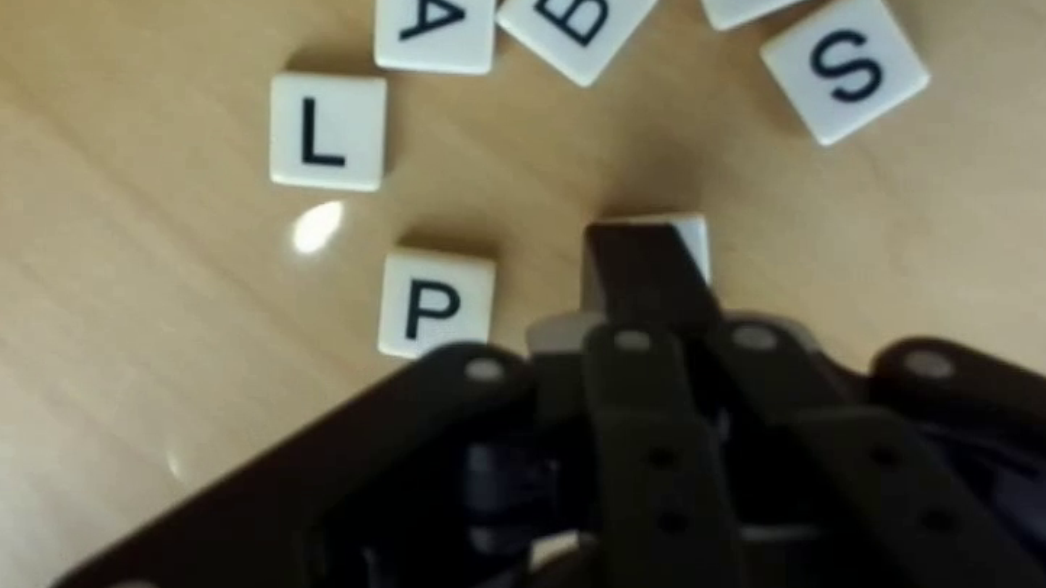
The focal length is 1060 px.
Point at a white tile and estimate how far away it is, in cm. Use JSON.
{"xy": [842, 61], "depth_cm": 16.1}
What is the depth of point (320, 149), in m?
0.173
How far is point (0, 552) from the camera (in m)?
0.207
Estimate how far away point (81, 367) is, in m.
0.194
